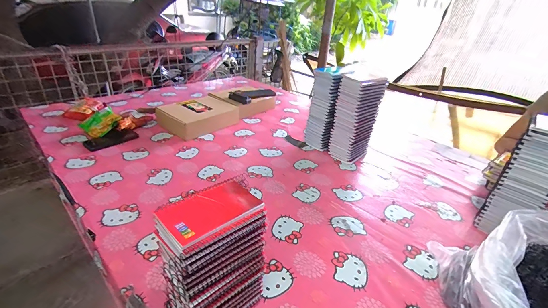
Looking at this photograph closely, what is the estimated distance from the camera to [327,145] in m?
0.98

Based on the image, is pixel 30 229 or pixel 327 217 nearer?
pixel 327 217

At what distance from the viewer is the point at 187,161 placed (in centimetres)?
88.7

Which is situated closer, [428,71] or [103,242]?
[103,242]

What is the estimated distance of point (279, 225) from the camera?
0.66m

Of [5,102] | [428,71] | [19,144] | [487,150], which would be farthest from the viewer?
[428,71]

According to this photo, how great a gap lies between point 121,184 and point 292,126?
700 mm

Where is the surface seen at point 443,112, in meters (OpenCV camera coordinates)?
(1.002, -0.246, 1.608)

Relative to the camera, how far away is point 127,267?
527 millimetres

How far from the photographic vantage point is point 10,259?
54.31 inches

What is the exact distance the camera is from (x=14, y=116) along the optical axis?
1280 mm

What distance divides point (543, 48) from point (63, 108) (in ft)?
7.25

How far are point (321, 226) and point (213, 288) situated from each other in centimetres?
35.1

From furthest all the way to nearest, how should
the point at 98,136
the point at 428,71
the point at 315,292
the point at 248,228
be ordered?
the point at 428,71, the point at 98,136, the point at 315,292, the point at 248,228

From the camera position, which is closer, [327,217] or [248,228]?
[248,228]

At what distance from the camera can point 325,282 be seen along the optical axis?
53.5 cm

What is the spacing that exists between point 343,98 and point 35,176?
1.50m

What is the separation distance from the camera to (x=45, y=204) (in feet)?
4.52

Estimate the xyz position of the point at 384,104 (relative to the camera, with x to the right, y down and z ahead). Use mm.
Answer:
(708, -320, 1739)

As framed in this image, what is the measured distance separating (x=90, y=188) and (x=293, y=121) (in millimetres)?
822

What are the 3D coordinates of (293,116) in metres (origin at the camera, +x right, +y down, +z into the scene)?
(0.097, -0.182, 1.319)

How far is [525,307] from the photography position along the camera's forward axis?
1.211 feet

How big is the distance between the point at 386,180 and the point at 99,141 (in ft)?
3.21
